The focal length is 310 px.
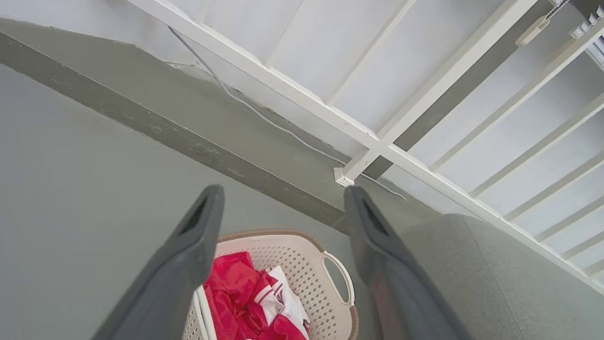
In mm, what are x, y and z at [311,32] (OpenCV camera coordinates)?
(21, -343, 770)

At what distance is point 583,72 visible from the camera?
2.822ft

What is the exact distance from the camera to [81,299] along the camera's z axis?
0.418 meters

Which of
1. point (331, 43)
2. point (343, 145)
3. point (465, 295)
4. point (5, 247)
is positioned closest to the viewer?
point (5, 247)

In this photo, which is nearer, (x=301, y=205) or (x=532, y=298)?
(x=532, y=298)

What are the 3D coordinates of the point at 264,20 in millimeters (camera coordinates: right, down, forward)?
(-92, -366, 746)

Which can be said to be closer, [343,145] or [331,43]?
[331,43]

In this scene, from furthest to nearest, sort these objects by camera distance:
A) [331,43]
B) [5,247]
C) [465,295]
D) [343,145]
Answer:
[343,145] > [331,43] > [465,295] > [5,247]

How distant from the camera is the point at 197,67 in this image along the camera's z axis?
0.929 meters

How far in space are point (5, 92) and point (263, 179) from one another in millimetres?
597

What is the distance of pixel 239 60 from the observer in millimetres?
745

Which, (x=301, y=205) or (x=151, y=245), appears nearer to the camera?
(x=151, y=245)

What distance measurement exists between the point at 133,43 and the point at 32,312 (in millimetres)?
725

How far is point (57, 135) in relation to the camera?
57.5cm

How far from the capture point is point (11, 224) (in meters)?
0.422

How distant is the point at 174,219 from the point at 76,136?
27.7 centimetres

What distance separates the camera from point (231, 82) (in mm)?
1001

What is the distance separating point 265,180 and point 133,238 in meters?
0.359

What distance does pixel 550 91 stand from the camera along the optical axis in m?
0.890

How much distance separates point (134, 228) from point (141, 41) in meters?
0.576

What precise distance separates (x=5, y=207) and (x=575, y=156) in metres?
1.438

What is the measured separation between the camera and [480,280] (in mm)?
564

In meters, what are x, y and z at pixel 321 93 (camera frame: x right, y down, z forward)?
(0.050, -0.209, 0.844)
